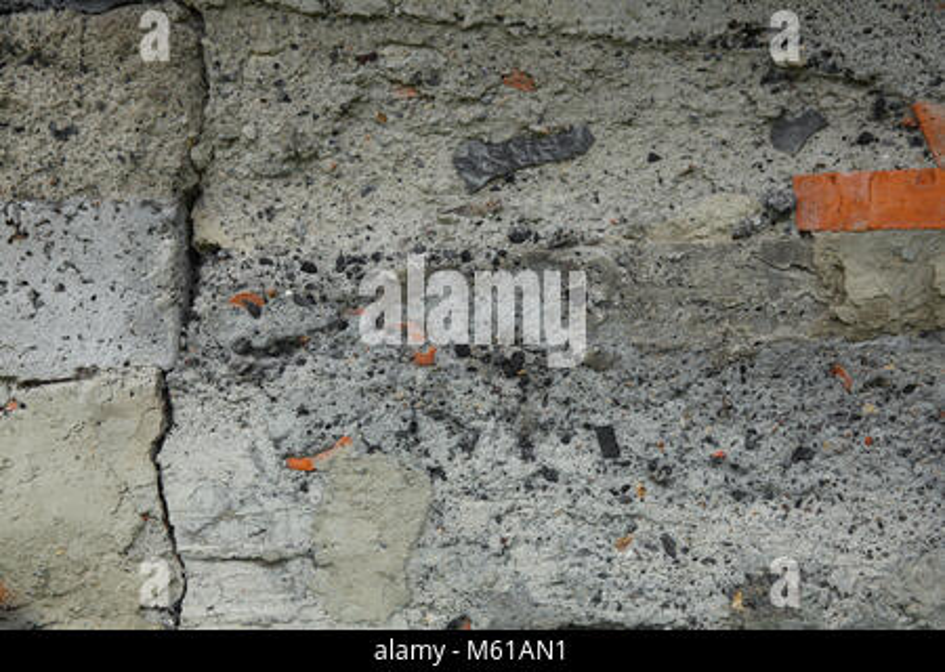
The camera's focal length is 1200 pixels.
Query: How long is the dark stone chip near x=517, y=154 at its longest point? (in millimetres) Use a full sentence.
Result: Lengthwise, the dark stone chip near x=517, y=154 comes in at around 150 mm.
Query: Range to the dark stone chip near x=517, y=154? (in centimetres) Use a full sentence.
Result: Seen from the camera, the dark stone chip near x=517, y=154 lies at a depth of 128.3 cm.
